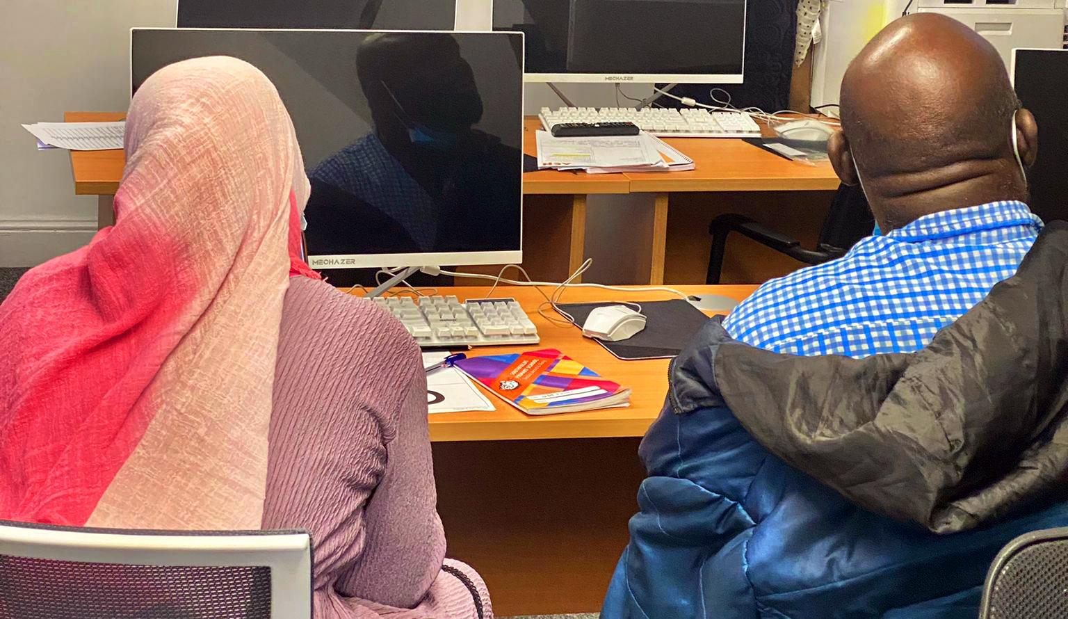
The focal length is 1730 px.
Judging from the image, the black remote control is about 0.16 m long.
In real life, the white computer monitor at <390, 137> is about 0.60 m long.
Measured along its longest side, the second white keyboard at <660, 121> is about 0.43 m.
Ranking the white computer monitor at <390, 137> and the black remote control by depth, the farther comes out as the black remote control.
